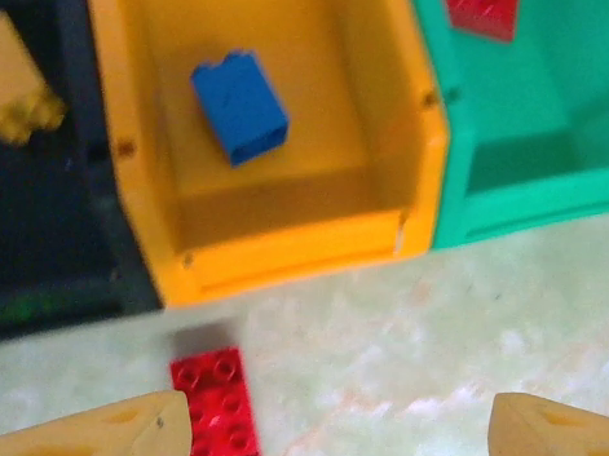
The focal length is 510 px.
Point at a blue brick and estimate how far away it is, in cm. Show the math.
Position in the image: (239, 107)
Edge pixels: (218, 63), (265, 152)
Apparent size = √((265 - 218)² + (152 - 63)²) = 101 px
Real size ≈ 4.8 cm
Depth = focal length × real size / apparent size = 510 × 4.8 / 101 = 24.2 cm
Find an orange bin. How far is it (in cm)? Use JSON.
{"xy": [296, 247], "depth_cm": 21.6}
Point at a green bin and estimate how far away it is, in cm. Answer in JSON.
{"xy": [566, 189], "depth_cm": 24.0}
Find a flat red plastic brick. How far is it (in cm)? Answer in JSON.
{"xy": [219, 425], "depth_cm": 22.1}
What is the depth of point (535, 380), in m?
0.268
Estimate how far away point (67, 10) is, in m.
0.180
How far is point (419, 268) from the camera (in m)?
0.267
